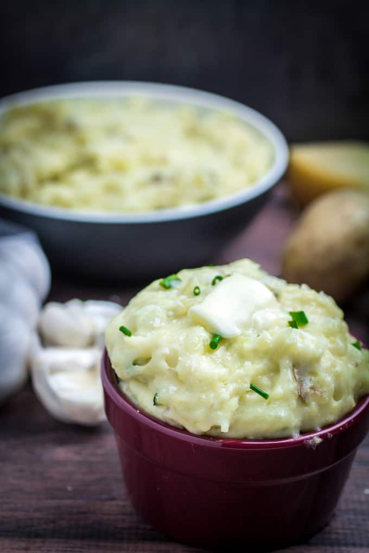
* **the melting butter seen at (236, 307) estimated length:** 2.7 centimeters
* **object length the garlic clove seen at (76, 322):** 3.1 centimeters
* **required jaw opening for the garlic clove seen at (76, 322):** 1.7 centimeters
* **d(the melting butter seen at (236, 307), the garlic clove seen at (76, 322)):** 9.4 centimeters
